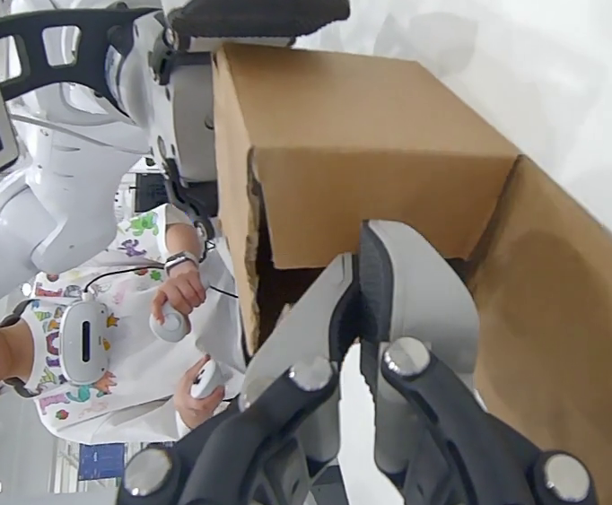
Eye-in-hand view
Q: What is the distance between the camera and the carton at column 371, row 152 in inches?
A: roughly 4.4 inches
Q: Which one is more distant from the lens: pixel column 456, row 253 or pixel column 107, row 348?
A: pixel column 107, row 348
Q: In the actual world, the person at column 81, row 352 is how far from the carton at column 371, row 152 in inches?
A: roughly 34.5 inches
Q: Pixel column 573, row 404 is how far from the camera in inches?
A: roughly 4.1 inches
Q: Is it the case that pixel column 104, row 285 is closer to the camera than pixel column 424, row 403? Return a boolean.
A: false
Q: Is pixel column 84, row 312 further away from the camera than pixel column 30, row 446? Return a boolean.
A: false
